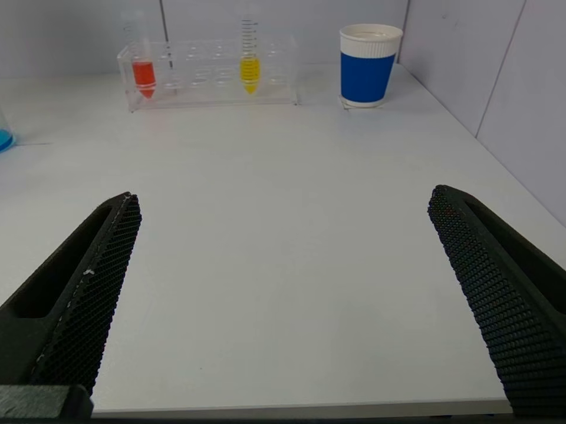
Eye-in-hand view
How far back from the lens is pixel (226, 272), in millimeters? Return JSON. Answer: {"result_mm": 286}
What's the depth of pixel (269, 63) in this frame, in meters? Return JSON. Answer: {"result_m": 0.532}
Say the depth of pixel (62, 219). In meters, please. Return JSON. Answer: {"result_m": 0.333}
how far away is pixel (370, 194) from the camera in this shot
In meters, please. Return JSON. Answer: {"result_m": 0.369}
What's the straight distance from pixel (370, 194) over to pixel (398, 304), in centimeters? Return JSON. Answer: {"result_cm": 13.0}
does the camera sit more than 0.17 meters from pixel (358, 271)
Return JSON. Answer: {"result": true}
